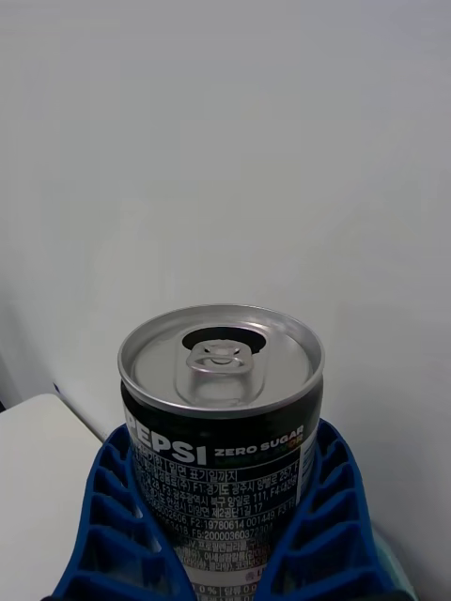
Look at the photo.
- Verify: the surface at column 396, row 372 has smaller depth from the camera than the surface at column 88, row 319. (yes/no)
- Yes
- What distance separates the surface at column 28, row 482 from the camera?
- ~21.2 in
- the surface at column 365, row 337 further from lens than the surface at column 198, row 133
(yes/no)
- No
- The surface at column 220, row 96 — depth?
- ~7.6 in
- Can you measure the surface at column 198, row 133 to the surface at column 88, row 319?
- ~12.4 in
